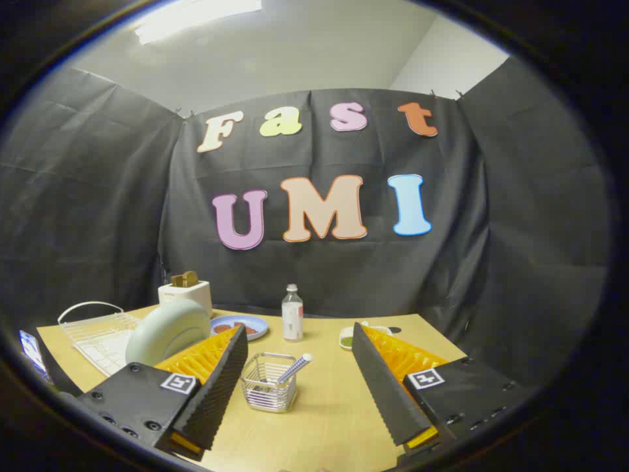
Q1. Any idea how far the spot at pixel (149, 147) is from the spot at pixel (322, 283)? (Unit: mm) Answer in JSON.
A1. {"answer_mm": 1282}

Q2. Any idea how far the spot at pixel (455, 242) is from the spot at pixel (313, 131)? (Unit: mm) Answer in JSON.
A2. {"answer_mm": 918}

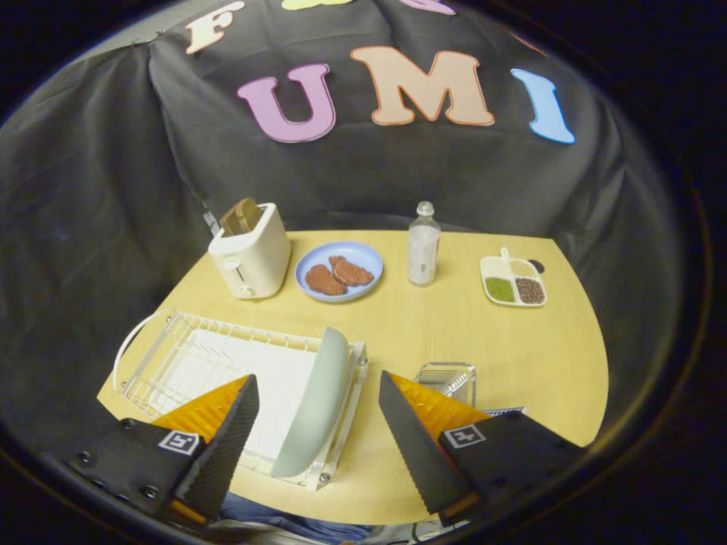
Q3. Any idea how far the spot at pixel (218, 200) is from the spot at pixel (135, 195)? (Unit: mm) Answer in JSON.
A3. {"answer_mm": 352}

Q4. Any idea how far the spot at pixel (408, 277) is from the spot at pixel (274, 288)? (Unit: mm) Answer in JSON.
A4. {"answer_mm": 300}

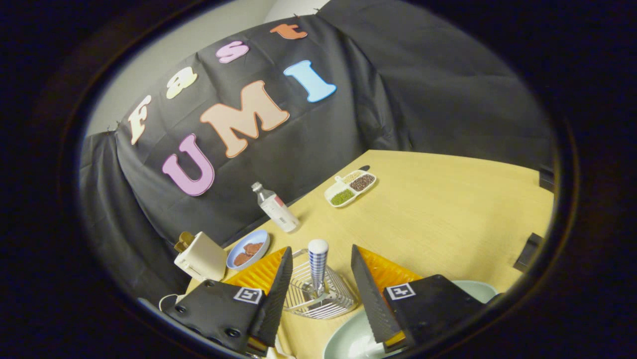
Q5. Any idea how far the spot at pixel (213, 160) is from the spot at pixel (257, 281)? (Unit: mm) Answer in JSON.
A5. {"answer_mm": 786}

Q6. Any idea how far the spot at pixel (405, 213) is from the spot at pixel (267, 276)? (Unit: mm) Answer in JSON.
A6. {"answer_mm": 293}

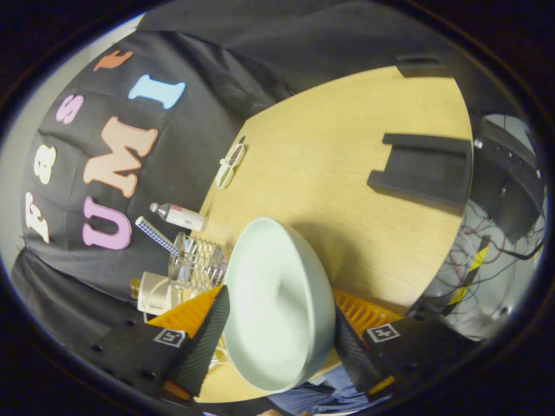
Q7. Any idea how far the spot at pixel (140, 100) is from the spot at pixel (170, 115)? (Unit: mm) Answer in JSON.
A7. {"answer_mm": 213}

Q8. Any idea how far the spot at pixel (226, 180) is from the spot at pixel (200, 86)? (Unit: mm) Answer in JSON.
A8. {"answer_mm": 613}

